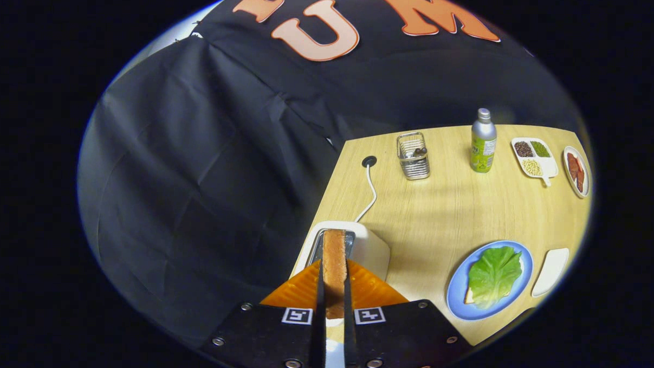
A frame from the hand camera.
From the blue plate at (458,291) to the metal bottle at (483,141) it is 0.350 metres.
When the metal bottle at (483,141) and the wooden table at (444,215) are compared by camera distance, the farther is the wooden table.
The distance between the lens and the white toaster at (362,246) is 0.245 metres.
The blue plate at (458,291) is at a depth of 0.204 metres.
